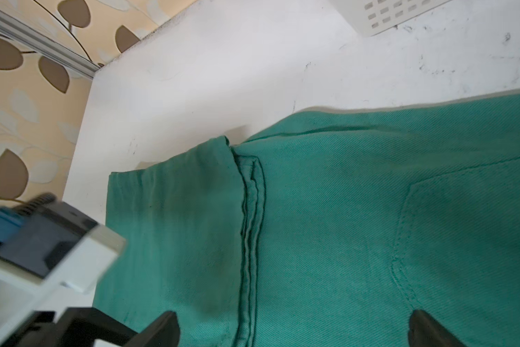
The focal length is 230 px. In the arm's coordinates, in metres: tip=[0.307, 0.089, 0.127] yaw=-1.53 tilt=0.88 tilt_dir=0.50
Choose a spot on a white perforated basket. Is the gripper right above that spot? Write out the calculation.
White perforated basket: pixel (374, 9)
Spot straight below the gripper: (352, 296)
Gap right in the picture ≈ 0.046 m
Gap up in the picture ≈ 0.209 m
Picture right, in the arm's axes = (cos(yaw), sin(yaw)) = (cos(-1.53), sin(-1.53)) = (0.041, -0.999)
Picture up, in the arm's axes = (-sin(yaw), cos(yaw)) = (0.999, 0.041)
Move = gap right · picture right + gap up · picture up = 0.046 · (0.041, -0.999) + 0.209 · (0.999, 0.041) = (0.211, -0.037) m
Target = tip + move = (0.307, 0.089) + (0.211, -0.037) = (0.518, 0.052) m
Length of the move = √(0.211² + (-0.037)²) = 0.214 m
Lined up (within 0.02 m)? 0.214 ≥ 0.02, so no
